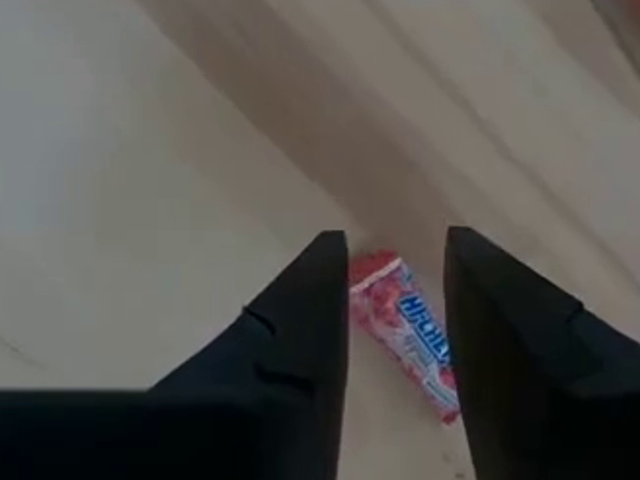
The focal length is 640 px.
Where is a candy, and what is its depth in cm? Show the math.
Location: (389, 311)
Edges: (361, 258), (451, 420)
Span in the image = √((451 - 361)² + (420 - 258)²) = 185 px
True span ≈ 6.0 cm
Depth = focal length × true span / span in the image = 640 × 6.0 / 185 = 20.8 cm
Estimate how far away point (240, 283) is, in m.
0.192
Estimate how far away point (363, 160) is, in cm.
19.3
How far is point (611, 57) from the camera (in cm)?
20.0
